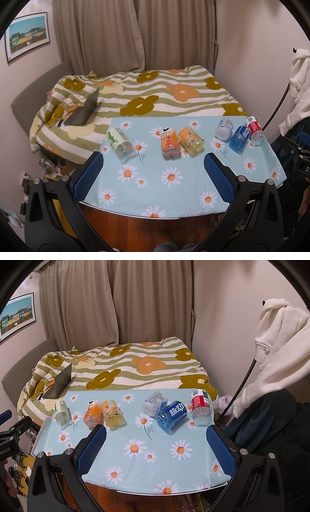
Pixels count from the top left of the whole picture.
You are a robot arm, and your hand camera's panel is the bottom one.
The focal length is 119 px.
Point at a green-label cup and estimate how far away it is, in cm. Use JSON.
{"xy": [62, 411], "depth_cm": 34.8}
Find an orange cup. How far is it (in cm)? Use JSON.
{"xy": [92, 414], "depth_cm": 34.6}
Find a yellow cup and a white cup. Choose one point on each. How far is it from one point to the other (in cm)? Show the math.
Yellow cup: at (113, 413), depth ≈ 34.6 cm
White cup: at (154, 403), depth ≈ 37.7 cm
Offset across the image ≈ 12.8 cm
Depth offset = 37.7 − 34.6 = 3.1 cm
Straight-line distance = √(offset across the image² + depth offset²) = √(12.8² + 3.1²) = 13.2 cm
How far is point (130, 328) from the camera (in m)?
1.409
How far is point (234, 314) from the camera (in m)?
0.550
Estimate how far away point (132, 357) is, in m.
1.050
